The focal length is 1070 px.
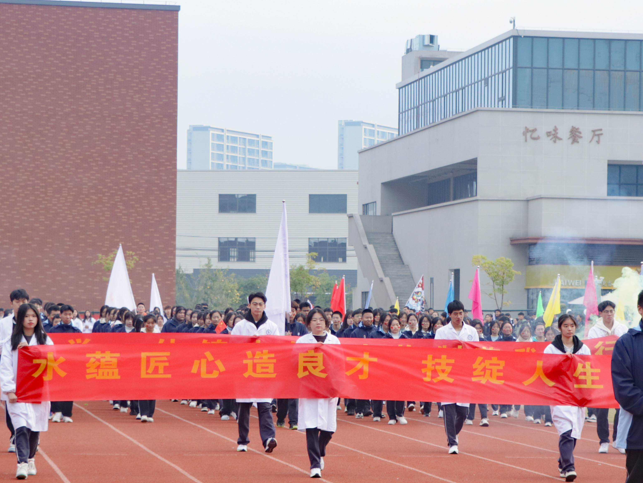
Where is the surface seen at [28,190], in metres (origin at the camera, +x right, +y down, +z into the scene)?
(-11.86, -2.09, 43.87)

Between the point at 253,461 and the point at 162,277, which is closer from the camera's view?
the point at 253,461

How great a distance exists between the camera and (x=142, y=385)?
12491 millimetres

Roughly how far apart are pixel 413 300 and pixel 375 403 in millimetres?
13359

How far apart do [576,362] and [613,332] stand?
190 cm

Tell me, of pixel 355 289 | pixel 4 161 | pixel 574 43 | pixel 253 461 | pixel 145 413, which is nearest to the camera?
pixel 253 461

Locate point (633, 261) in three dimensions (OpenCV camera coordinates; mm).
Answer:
(14400, 920, 48918)

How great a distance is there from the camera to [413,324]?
64.0ft

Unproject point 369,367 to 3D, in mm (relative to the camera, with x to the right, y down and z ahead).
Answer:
(574, 1485, 12678)

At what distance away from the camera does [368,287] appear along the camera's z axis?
6314 centimetres

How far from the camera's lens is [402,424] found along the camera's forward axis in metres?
17.7

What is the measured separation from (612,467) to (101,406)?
435 inches

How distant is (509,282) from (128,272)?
16551 millimetres

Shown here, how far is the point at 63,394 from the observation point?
11.8 m

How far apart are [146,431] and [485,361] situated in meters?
5.64

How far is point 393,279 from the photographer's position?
5779cm

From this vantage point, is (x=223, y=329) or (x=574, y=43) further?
(x=574, y=43)

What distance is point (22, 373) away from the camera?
11209 millimetres

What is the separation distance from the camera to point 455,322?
541 inches

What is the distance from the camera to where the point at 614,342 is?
13.0m

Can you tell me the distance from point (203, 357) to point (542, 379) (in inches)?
156

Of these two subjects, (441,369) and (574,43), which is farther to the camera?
(574,43)

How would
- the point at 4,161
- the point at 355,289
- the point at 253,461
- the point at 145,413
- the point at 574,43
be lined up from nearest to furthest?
the point at 253,461 < the point at 145,413 < the point at 4,161 < the point at 574,43 < the point at 355,289
